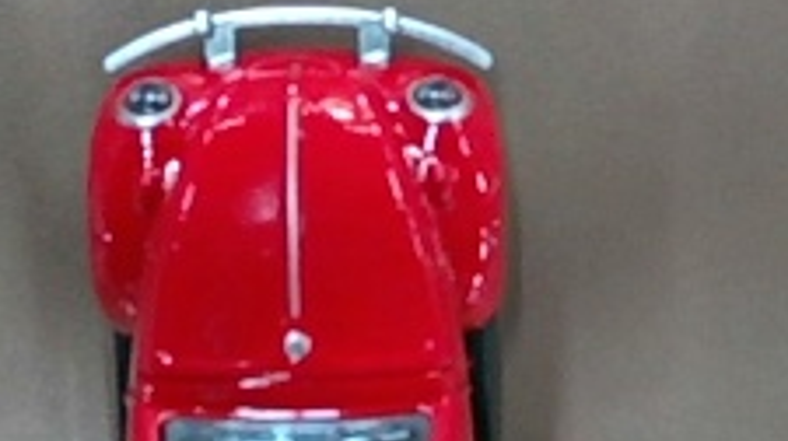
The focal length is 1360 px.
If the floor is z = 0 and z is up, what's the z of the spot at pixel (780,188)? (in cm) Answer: 0.0
